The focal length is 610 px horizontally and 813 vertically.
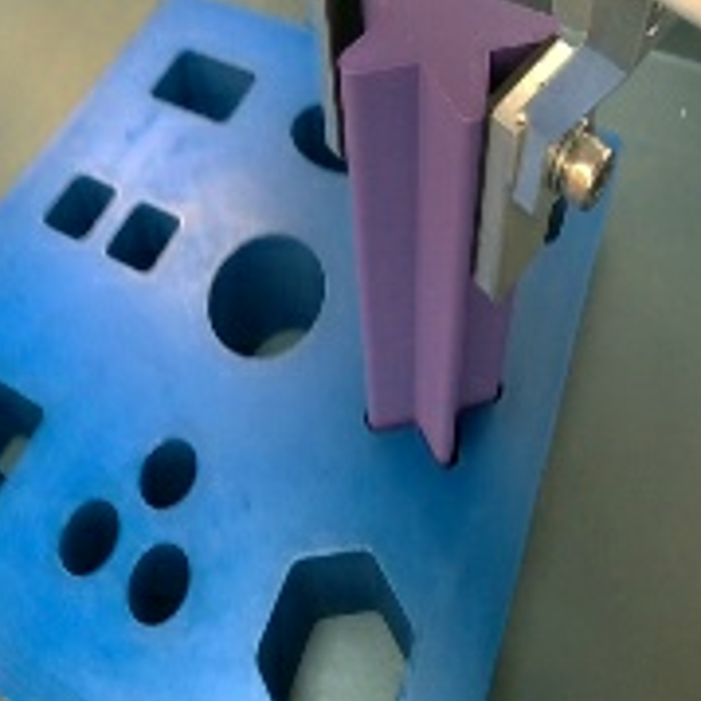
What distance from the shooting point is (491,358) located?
0.170 meters

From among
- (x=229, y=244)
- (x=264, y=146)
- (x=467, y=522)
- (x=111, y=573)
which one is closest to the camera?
(x=467, y=522)

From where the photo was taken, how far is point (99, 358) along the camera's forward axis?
235 millimetres

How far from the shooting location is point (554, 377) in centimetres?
19.6

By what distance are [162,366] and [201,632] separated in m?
0.077

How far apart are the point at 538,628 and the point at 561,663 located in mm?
12

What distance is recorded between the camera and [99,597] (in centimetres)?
19.9

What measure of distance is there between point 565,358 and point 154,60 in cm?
22.4

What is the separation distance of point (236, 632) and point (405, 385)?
0.074 m

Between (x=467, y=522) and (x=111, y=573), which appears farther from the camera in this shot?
(x=111, y=573)

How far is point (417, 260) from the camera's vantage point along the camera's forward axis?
0.151 meters

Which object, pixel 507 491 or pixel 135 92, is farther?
pixel 135 92

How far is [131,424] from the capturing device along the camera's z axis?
22.2cm

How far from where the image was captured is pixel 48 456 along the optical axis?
220 mm

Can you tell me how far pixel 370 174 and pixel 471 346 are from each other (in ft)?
0.160

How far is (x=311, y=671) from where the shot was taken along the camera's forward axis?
0.747 ft

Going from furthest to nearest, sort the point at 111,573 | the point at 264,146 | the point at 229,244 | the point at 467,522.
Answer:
the point at 264,146, the point at 229,244, the point at 111,573, the point at 467,522

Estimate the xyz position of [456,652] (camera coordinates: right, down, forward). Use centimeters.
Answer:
(2.9, 6.1, 16.5)

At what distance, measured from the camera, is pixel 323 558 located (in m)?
0.191

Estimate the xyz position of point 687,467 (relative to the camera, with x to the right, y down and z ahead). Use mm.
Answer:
(141, 37, 246)

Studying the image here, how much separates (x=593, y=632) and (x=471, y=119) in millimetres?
171

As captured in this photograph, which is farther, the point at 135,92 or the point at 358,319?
the point at 135,92

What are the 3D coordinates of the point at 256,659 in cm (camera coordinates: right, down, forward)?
(-2.7, 6.7, 18.2)
